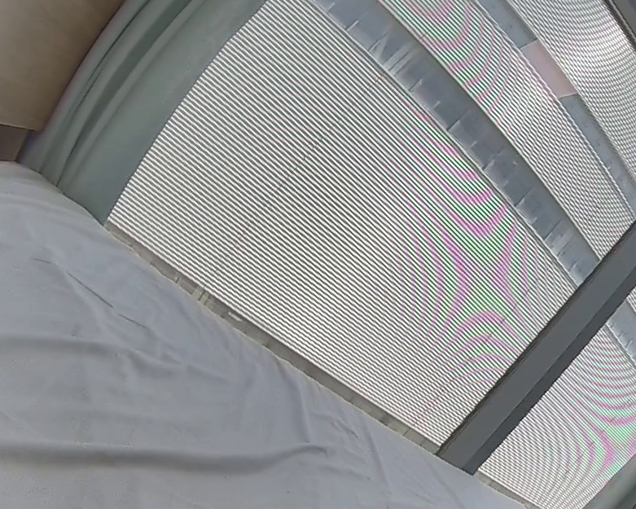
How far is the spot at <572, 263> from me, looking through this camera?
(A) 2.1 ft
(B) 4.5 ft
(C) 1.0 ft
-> B
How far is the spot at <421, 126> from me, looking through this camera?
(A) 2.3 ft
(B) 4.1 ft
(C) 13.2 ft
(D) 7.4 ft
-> B
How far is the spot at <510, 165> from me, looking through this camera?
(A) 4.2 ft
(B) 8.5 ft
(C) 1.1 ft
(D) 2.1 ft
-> A
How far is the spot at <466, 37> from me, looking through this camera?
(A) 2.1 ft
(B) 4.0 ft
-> B
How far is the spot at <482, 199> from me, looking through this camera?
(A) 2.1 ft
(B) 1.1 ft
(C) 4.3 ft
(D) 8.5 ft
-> C
